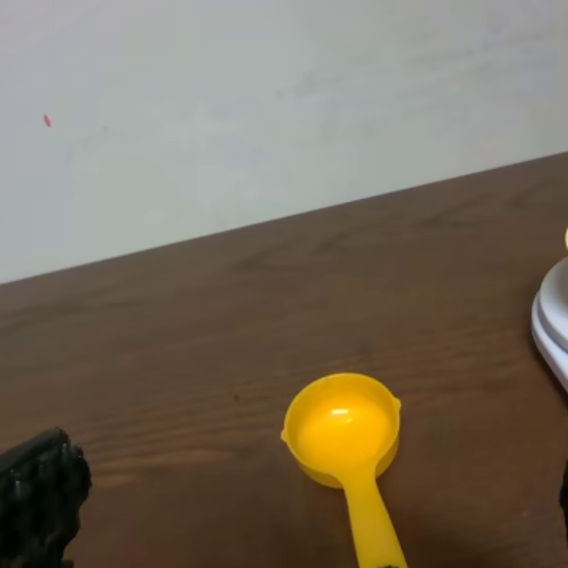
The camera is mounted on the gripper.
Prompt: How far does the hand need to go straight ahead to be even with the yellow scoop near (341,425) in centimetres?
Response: 16.9 cm

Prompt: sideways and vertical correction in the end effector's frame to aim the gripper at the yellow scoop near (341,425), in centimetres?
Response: 0.8 cm to the right, then 13.9 cm down

